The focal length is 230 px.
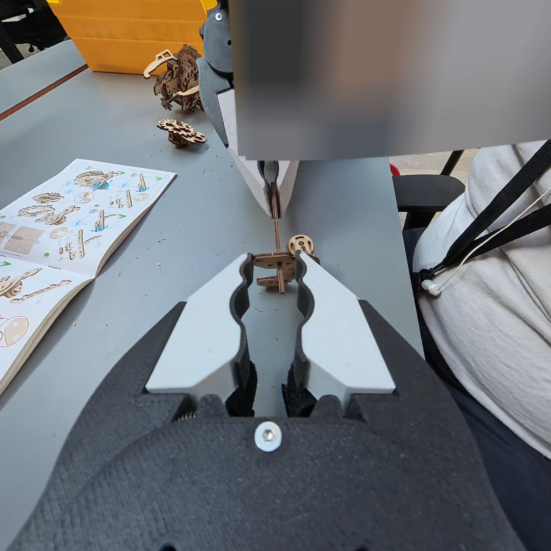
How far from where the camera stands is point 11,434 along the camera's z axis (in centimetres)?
13.9

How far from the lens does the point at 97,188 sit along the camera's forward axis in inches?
10.32

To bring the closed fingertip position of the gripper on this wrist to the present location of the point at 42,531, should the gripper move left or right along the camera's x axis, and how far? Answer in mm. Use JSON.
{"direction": "left", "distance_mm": 41}

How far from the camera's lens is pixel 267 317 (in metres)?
0.179

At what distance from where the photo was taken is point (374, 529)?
39mm

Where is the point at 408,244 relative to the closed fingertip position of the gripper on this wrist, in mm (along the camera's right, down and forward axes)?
(215, -36, 221)

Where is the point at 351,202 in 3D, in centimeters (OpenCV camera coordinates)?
(8.1, -7.9, 24.9)

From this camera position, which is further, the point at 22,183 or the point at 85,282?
the point at 22,183

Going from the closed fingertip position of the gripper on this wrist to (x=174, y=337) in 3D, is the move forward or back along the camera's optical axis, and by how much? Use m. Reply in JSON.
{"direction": "back", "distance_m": 0.074}

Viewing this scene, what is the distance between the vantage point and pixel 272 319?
17.8 cm

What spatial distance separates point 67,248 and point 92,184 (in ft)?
0.340

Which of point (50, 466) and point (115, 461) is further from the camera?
point (50, 466)

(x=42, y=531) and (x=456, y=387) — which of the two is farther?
(x=456, y=387)

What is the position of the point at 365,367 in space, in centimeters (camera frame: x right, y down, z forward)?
(2.7, 2.7, 6.8)

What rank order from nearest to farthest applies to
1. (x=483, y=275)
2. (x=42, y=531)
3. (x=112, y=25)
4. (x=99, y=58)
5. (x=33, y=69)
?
(x=42, y=531) → (x=483, y=275) → (x=112, y=25) → (x=99, y=58) → (x=33, y=69)

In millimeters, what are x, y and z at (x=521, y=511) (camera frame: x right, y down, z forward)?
(210, 202, 198)

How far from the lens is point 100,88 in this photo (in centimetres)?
42.1

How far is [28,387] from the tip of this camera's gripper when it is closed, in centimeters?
18.5

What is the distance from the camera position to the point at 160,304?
0.608ft

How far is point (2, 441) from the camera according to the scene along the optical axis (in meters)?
0.137

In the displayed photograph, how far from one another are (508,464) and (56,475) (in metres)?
0.336

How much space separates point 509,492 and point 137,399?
0.323 m

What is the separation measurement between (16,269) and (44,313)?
0.068 m

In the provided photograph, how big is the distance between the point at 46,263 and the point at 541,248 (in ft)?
1.385

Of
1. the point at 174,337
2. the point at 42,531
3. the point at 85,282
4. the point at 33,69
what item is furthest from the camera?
the point at 33,69

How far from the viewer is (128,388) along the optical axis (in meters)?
0.063

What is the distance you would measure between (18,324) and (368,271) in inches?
10.58
